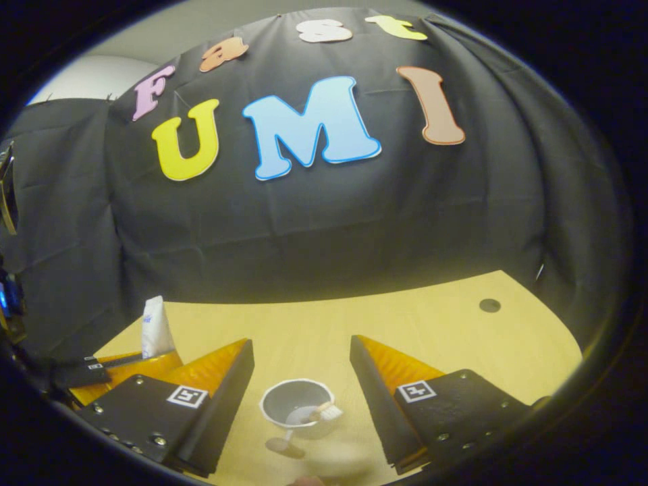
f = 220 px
depth check: the point at column 260, row 259 vs the point at column 401, row 319, which is farther
Reply in plain English.
=> Between the point at column 260, row 259 and the point at column 401, row 319, the one lying at greater depth is the point at column 260, row 259.
From where this photo was taken, how far away is the point at column 303, row 183? Reply in plain English.
=> Along the camera's viewing axis, the point at column 303, row 183 is 21.4 inches out.
The point at column 389, row 373 or the point at column 428, row 129, which one's closer? Reply in plain English.
=> Comparing the point at column 428, row 129 and the point at column 389, row 373, the smaller distance from the camera belongs to the point at column 389, row 373.
Which is the more distant of the point at column 411, row 311 and the point at column 244, row 105? Reply in plain English.
=> Of the point at column 411, row 311 and the point at column 244, row 105, the more distant from the viewpoint is the point at column 244, row 105.
What distance separates the point at column 303, row 183 from the point at column 389, row 373? Reply in plain English.
=> The point at column 389, row 373 lies at a distance from the point at column 303, row 183 of about 20.6 inches.
